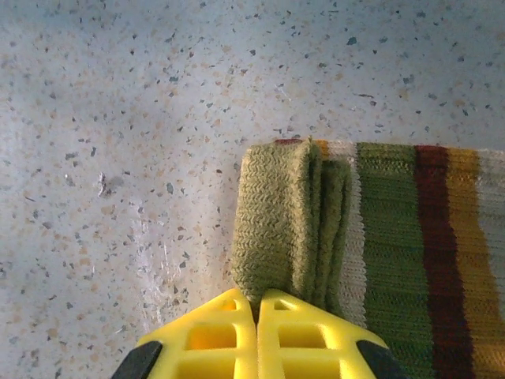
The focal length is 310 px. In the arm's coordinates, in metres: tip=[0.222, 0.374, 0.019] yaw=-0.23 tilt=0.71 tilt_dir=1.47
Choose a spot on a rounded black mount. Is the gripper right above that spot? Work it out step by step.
Rounded black mount: at (138, 363)
Spot straight below the gripper: (262, 303)
Gap right in the picture ≈ -0.017 m
Gap up in the picture ≈ -0.006 m
Picture right, in the arm's axes = (cos(yaw), sin(yaw)) = (cos(-0.23), sin(-0.23)) = (0.974, -0.228)
Picture up, in the arm's axes = (-sin(yaw), cos(yaw)) = (0.228, 0.974)
Move = gap right × picture right + gap up × picture up = -0.017 × (0.974, -0.228) + (-0.006) × (0.228, 0.974) = (-0.018, -0.002) m
Goal = tip + move = (0.222, 0.374) + (-0.018, -0.002) = (0.204, 0.372) m
Distance to move = √((-0.018)² + (-0.002)²) = 0.018 m
Lined up (within 0.02 m)? 0.018 < 0.02, so yes
